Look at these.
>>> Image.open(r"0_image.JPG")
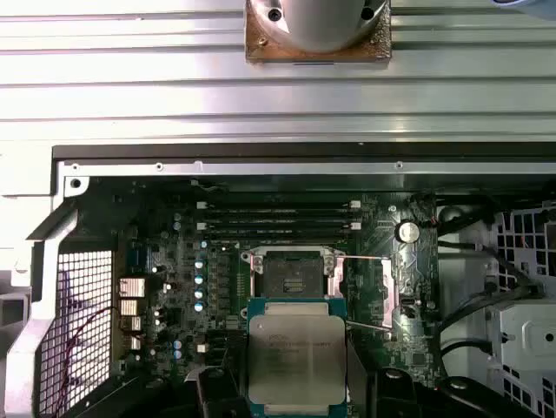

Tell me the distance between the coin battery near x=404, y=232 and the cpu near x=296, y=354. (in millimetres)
About 222 millimeters, straight-line.
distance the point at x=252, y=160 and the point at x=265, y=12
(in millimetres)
They're about 231 millimeters apart.
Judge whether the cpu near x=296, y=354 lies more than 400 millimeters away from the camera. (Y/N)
N
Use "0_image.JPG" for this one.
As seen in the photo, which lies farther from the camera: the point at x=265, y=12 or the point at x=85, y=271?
The point at x=265, y=12.
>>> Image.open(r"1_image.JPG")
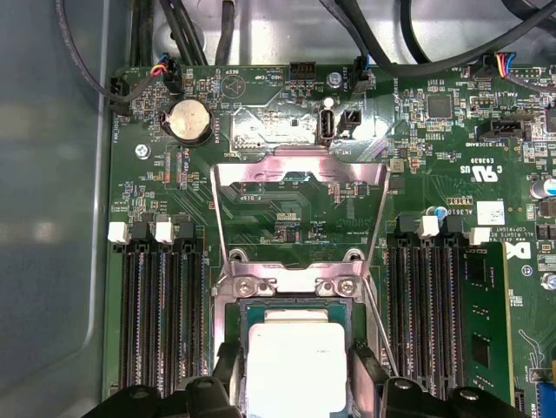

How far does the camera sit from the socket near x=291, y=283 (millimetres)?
It's about 157 millimeters away.
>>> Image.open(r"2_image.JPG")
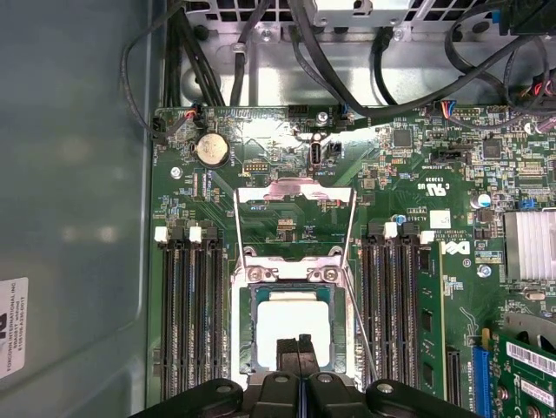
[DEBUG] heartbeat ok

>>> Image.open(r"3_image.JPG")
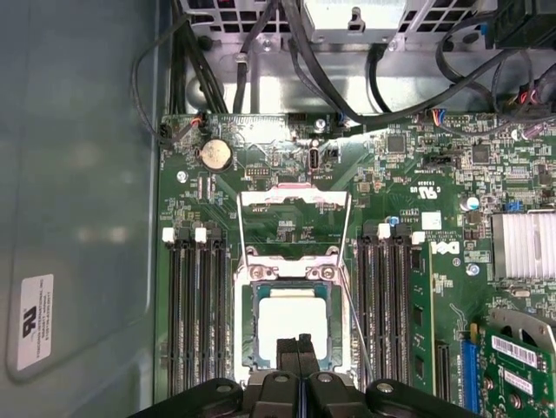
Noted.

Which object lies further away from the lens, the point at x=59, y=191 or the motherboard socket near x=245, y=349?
The motherboard socket near x=245, y=349, it's more distant.
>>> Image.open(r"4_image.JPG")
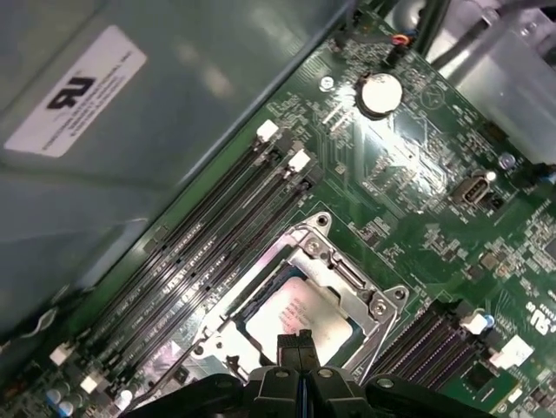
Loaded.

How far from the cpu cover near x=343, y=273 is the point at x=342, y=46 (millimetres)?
About 115 millimeters apart.
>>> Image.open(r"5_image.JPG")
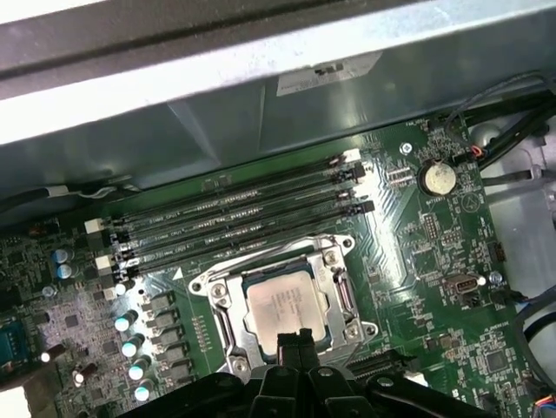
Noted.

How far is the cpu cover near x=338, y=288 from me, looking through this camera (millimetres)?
Roughly 205 millimeters.
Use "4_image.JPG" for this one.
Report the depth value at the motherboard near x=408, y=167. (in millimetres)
It's 177 millimeters away.
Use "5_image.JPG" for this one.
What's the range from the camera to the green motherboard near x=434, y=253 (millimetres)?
I'd estimate 217 millimeters.
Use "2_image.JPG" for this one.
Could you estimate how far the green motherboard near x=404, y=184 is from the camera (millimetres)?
Roughly 221 millimeters from the viewpoint.
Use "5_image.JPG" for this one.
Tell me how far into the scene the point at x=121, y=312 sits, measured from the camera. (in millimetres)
I'd say 202 millimeters.
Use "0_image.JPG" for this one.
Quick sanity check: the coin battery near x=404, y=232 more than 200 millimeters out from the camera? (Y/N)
Y
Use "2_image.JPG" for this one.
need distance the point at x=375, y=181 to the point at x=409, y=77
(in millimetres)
That's roughly 82 millimeters.
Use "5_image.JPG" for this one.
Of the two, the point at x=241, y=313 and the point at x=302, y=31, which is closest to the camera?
The nearer one is the point at x=302, y=31.
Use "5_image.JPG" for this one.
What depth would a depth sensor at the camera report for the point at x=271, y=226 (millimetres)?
Somewhere near 207 millimeters.
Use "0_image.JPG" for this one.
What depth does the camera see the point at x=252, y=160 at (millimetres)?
Approximately 197 millimeters.
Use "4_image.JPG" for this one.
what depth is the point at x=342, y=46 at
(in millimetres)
175 millimeters, roughly.
